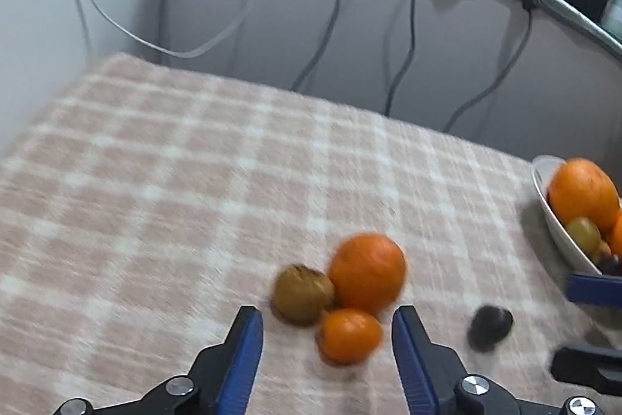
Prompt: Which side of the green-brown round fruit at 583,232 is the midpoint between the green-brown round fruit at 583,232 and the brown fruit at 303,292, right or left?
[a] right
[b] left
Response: b

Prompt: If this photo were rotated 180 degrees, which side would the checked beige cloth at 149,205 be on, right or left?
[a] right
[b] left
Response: a

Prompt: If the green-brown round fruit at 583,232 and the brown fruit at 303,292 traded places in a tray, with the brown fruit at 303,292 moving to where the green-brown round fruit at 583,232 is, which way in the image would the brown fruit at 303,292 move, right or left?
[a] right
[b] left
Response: a

